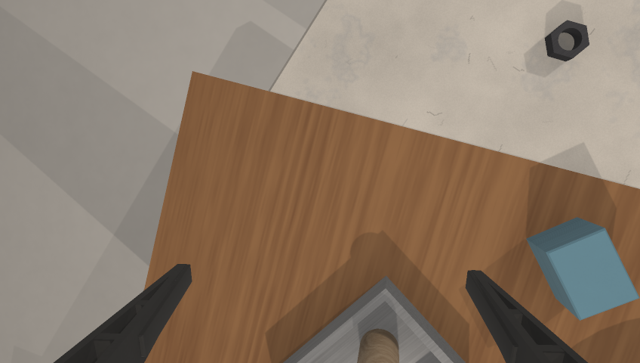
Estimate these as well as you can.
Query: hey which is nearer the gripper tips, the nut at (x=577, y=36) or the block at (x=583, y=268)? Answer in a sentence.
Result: That's the block.
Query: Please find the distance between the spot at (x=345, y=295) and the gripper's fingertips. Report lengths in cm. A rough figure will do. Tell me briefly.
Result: 14 cm in a straight line.
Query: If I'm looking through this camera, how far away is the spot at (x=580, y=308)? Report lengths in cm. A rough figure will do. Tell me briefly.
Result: About 23 cm from the camera.
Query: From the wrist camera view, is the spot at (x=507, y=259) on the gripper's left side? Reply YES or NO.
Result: NO
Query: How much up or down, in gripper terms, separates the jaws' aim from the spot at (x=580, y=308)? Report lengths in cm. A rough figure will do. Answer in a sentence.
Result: Moving 6 cm down aligns it.
